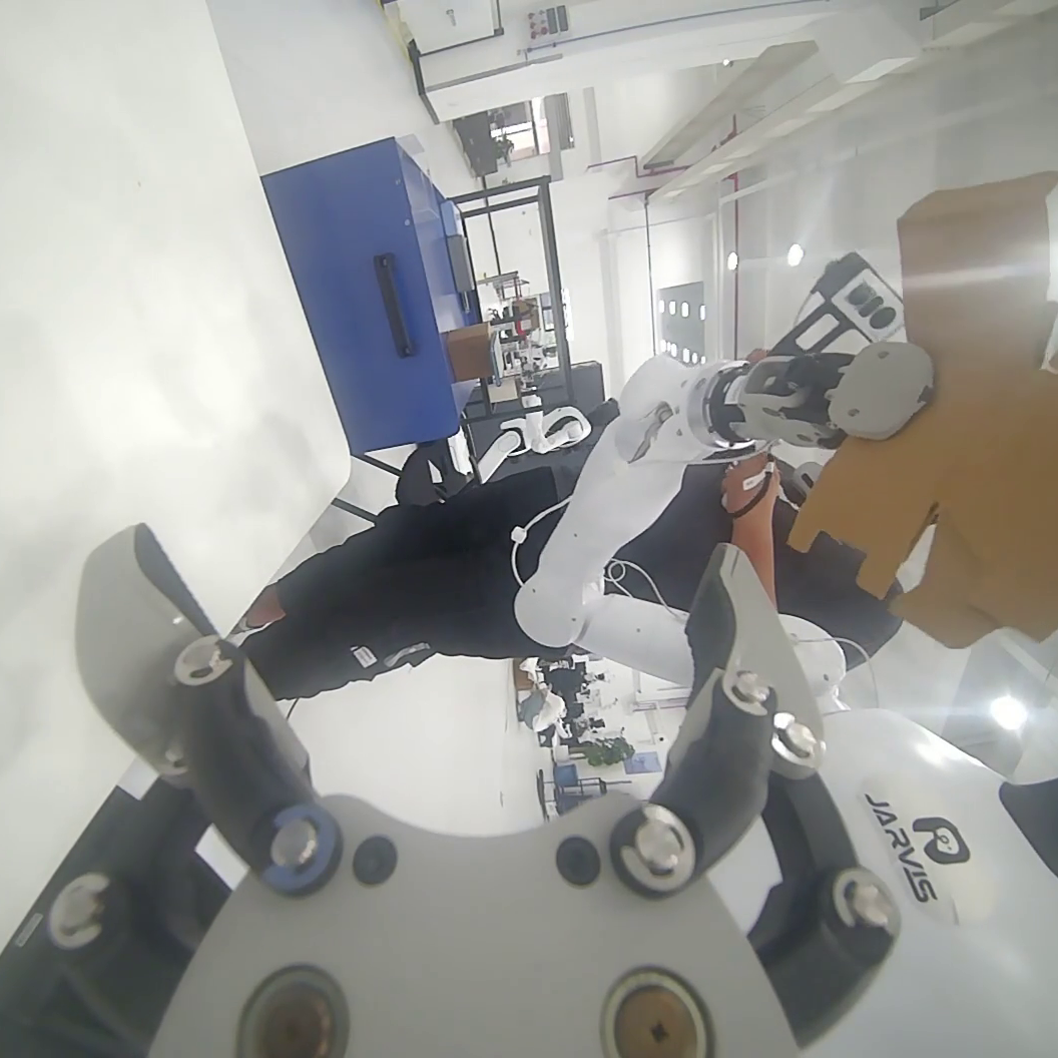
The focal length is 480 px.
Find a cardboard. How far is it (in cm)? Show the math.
Location: (468, 343)
Edges: (466, 328), (473, 379)
Apparent size = √((473 - 466)² + (379 - 328)²) = 51 px
True size ≈ 8.5 cm
Distance = focal length × true size / apparent size = 480 × 8.5 / 51 = 80.0 cm
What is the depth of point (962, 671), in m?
4.492
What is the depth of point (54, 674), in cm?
24.9
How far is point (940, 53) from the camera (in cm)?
350.9
